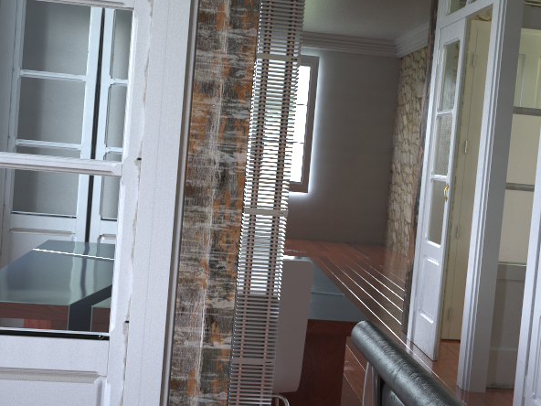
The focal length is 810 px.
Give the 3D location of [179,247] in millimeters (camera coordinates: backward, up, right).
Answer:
(-2152, -117, -239)

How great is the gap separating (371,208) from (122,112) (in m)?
10.1

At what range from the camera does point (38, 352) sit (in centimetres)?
213

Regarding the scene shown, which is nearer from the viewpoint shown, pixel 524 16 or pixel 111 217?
pixel 111 217

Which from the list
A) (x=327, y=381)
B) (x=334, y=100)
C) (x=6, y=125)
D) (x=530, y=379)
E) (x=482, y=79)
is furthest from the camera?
(x=334, y=100)

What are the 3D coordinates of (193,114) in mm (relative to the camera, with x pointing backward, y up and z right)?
(-2095, 227, -198)

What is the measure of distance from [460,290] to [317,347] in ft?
8.66

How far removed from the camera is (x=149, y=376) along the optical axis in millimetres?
2147

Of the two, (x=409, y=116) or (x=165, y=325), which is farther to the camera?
(x=409, y=116)

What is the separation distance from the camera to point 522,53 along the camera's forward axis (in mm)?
4495

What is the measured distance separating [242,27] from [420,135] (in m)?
3.97

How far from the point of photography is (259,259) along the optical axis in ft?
6.93

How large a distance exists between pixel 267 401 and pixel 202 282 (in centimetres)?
36

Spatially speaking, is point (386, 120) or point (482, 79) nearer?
point (482, 79)

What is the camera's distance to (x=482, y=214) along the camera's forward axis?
14.6 feet

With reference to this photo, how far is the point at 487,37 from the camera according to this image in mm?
5626

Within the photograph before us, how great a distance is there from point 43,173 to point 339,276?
6540mm

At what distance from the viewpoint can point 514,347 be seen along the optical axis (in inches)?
182

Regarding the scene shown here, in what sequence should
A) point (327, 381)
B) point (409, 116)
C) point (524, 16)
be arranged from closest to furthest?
1. point (327, 381)
2. point (524, 16)
3. point (409, 116)

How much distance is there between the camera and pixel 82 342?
2136mm

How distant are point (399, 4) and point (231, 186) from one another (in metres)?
7.32

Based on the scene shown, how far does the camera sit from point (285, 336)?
257 cm

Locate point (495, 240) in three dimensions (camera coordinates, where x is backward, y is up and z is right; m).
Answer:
(-4.44, -0.21, 1.25)
